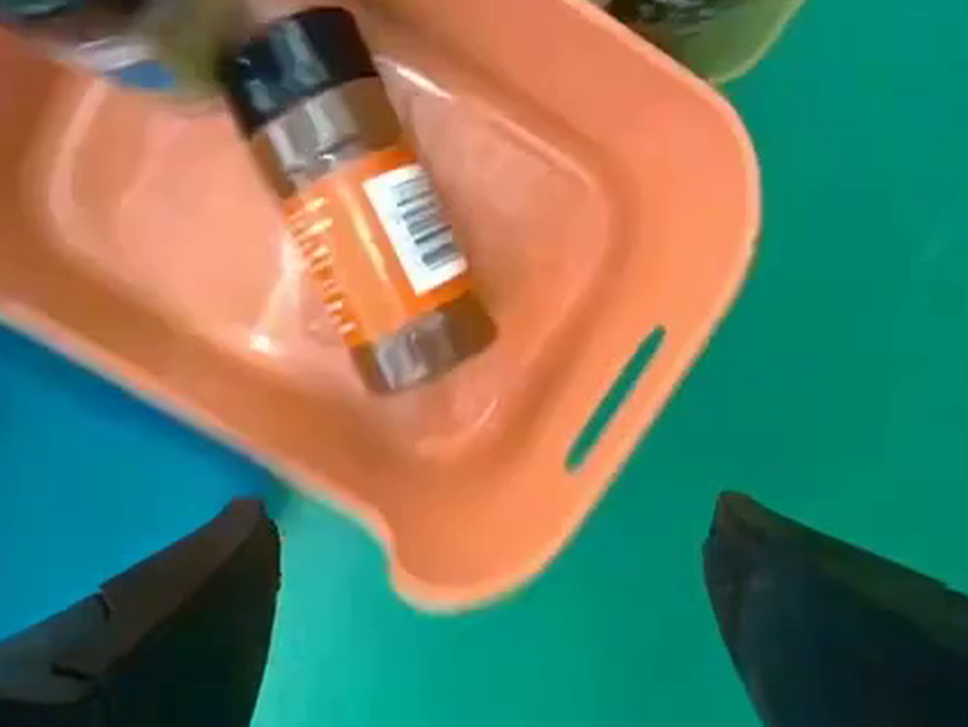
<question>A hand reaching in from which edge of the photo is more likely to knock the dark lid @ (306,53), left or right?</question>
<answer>left</answer>
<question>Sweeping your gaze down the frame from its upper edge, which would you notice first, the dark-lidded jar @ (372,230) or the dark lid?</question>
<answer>the dark lid</answer>
